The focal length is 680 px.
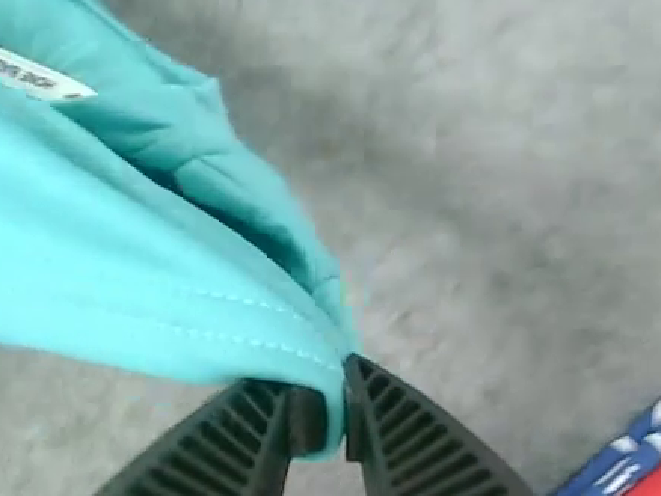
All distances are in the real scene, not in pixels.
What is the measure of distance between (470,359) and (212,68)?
17.3cm

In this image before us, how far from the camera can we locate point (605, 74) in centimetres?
32.0

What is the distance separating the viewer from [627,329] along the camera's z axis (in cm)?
32.4

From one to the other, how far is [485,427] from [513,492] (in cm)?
23.3

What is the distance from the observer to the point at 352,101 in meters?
0.30

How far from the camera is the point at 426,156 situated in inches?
12.15

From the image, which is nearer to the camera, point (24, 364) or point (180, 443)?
point (180, 443)

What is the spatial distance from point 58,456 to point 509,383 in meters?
0.20

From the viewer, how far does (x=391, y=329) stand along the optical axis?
1.006ft

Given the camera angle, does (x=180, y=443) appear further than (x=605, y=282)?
No

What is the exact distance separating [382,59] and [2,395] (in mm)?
212

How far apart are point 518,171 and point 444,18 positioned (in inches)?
3.05

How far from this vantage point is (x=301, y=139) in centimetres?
30.0

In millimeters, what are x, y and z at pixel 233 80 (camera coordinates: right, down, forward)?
(-41, -71, 295)

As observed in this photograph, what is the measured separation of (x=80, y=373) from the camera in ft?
0.94

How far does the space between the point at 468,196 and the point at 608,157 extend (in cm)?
7.4

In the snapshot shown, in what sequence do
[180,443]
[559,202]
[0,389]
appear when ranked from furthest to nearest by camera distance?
[559,202], [0,389], [180,443]

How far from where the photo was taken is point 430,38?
0.31 m

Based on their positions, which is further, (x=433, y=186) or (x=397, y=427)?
(x=433, y=186)

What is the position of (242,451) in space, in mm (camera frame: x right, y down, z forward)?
(-13, 30, 103)

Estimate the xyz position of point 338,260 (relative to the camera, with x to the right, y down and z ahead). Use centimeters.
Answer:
(0.4, 0.5, 30.4)

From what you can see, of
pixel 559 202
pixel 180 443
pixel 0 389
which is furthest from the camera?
pixel 559 202

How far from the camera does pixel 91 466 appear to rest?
0.29 m
